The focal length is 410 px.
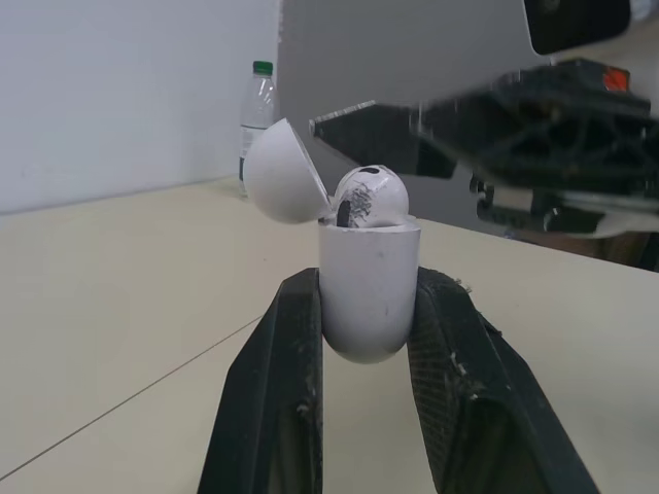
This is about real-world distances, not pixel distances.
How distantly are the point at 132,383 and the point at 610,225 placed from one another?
0.266m

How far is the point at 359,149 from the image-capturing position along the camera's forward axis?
111 mm

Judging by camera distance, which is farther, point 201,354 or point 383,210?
point 201,354

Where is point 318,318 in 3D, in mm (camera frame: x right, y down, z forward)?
(-2, 13, 74)

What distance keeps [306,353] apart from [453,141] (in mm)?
64

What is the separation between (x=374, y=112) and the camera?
0.354ft

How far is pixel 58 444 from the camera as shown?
0.211 meters

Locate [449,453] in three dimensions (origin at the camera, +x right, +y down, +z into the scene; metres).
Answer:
(0.019, 0.033, 0.065)

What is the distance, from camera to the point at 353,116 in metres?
0.111

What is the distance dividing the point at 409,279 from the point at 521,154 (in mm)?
46

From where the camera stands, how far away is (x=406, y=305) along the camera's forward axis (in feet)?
0.260

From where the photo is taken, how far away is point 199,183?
2.520 feet

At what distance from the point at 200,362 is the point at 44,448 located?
0.316 feet

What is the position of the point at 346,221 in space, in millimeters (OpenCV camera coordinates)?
(3, -5, 77)

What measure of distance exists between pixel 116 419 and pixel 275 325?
0.688 feet

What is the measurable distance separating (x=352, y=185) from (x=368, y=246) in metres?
0.014

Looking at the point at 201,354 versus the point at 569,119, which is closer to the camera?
the point at 569,119

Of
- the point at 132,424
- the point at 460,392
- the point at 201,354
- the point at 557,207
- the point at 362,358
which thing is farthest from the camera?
the point at 201,354

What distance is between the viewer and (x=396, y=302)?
7.8 cm

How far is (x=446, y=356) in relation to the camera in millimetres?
64

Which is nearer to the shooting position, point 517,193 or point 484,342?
point 484,342

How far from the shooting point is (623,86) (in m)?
0.108

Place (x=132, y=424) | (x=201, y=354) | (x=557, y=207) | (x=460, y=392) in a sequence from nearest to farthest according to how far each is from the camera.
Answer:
(x=460, y=392) < (x=557, y=207) < (x=132, y=424) < (x=201, y=354)
